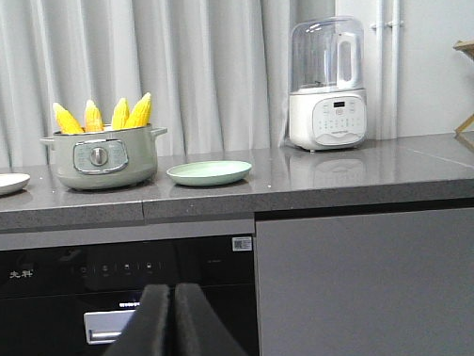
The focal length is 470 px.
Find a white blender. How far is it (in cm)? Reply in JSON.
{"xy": [326, 86], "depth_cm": 136.3}
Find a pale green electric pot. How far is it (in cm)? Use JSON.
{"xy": [103, 158], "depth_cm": 102.5}
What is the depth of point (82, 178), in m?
1.049
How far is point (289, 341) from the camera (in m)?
1.030
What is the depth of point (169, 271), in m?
1.008
